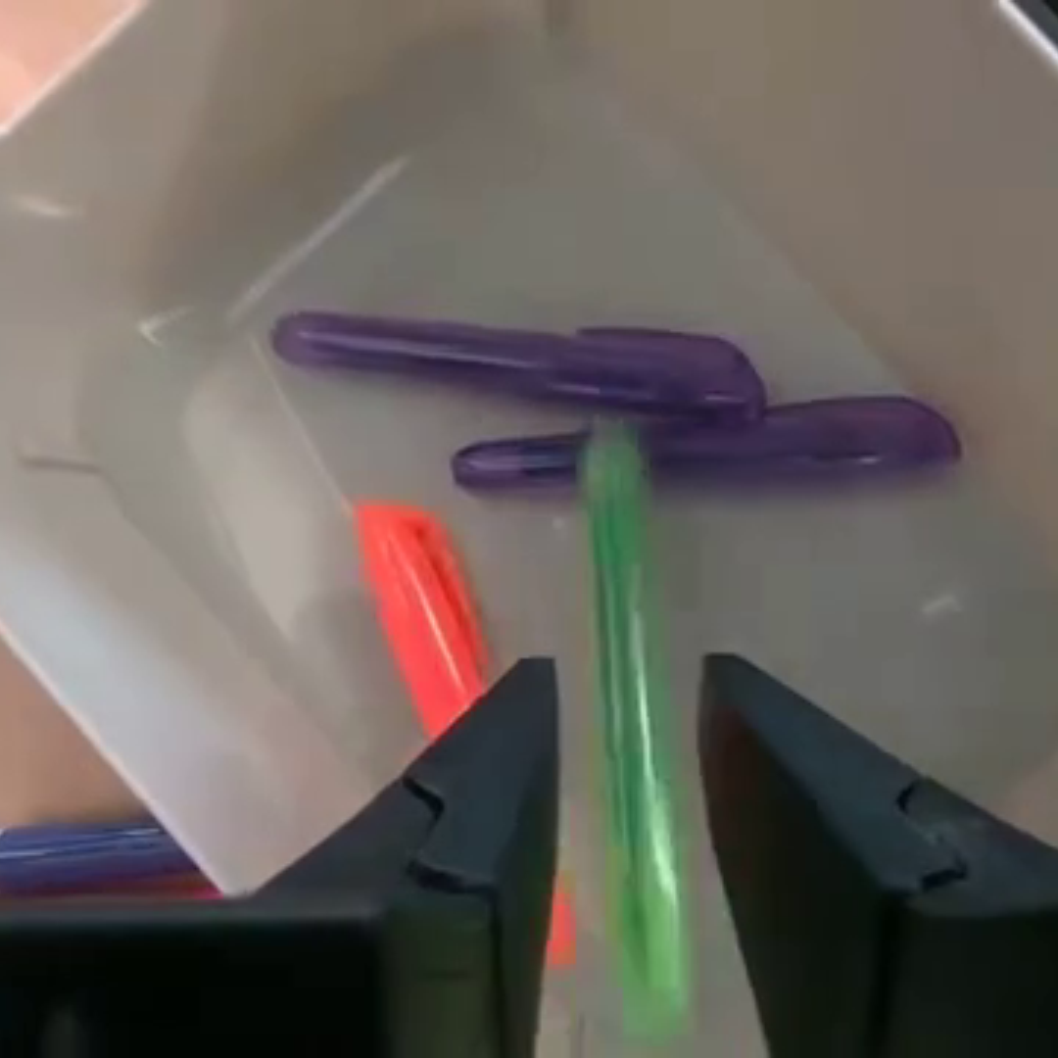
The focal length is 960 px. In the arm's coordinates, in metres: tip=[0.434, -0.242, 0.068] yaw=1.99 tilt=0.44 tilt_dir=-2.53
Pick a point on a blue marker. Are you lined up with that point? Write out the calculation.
Blue marker: at (22, 862)
Where the gripper would land: (638, 658)
Gap right in the image ≈ -0.112 m
Gap up in the image ≈ -0.037 m
Image right, in the arm's axes = (cos(yaw), sin(yaw)) = (cos(1.99), sin(1.99)) = (-0.407, 0.913)
Image up, in the arm's axes = (-sin(yaw), cos(yaw)) = (-0.913, -0.407)
Move = gap right · image right + gap up · image up = -0.112 · (-0.407, 0.913) + (-0.037) · (-0.913, -0.407) = (0.079, -0.087) m
New position = tip + move = (0.434, -0.242) + (0.079, -0.087) = (0.513, -0.329) m
Distance to move = √(0.079² + (-0.087)²) = 0.118 m
Lined up (within 0.02 m)? 0.118 ≥ 0.02, so no
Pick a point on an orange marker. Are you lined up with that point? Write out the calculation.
Orange marker: at (427, 615)
Where the gripper would land: (638, 658)
Gap right in the image ≈ -0.037 m
Gap up in the image ≈ 0.008 m
Image right, in the arm's axes = (cos(yaw), sin(yaw)) = (cos(1.99), sin(1.99)) = (-0.407, 0.913)
Image up, in the arm's axes = (-sin(yaw), cos(yaw)) = (-0.913, -0.407)
Move = gap right · image right + gap up · image up = -0.037 · (-0.407, 0.913) + 0.008 · (-0.913, -0.407) = (0.008, -0.037) m
New position = tip + move = (0.434, -0.242) + (0.008, -0.037) = (0.442, -0.279) m
Distance to move = √(0.008² + (-0.037)²) = 0.038 m
Lined up (within 0.02 m)? 0.038 ≥ 0.02, so no
